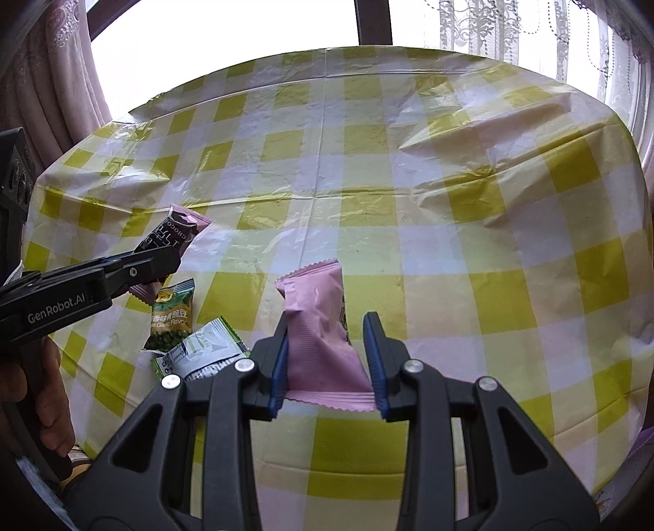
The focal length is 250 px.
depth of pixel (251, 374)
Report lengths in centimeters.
Looks like 7.5 cm.
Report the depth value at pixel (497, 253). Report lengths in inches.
Approximately 7.4 in.
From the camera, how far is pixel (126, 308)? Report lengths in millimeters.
About 202 mm from the camera.
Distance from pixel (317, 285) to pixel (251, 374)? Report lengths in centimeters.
It's about 5.6 cm.
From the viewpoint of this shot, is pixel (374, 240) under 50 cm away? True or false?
True
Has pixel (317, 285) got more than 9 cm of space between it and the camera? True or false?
True
